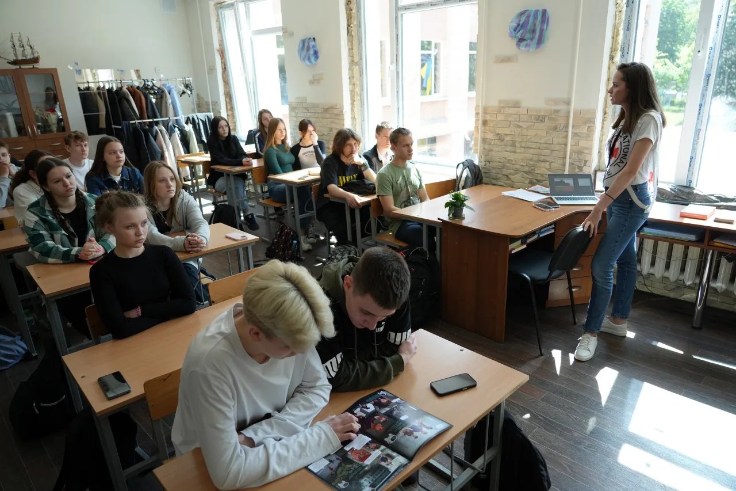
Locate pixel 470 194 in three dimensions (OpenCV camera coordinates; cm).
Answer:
(89, -44, 423)

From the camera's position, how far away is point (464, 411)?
1.47 metres

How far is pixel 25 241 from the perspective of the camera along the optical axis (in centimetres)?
323

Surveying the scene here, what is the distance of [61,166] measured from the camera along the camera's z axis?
2.84m

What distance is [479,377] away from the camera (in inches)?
64.6

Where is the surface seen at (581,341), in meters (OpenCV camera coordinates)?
(1.36, 0.61, 3.11)

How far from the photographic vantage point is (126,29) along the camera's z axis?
7543mm

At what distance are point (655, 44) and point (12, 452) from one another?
4.97m

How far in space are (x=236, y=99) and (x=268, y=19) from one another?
56.1 inches

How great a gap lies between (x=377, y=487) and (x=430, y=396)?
42cm

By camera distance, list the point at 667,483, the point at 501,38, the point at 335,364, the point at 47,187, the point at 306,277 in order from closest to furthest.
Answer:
the point at 306,277, the point at 335,364, the point at 667,483, the point at 47,187, the point at 501,38

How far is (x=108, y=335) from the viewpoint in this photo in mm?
2312

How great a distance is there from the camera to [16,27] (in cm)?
662

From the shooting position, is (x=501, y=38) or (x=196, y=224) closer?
(x=196, y=224)

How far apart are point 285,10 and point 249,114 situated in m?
2.17

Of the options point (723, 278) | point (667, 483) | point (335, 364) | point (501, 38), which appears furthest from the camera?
point (501, 38)

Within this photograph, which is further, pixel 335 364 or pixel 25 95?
pixel 25 95

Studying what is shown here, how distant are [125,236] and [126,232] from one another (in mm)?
18

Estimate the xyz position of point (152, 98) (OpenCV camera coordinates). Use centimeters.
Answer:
(-321, -219, 725)

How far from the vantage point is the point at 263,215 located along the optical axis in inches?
247

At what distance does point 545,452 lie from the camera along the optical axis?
90.7 inches

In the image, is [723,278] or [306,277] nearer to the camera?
[306,277]

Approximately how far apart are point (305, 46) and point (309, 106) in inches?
28.4
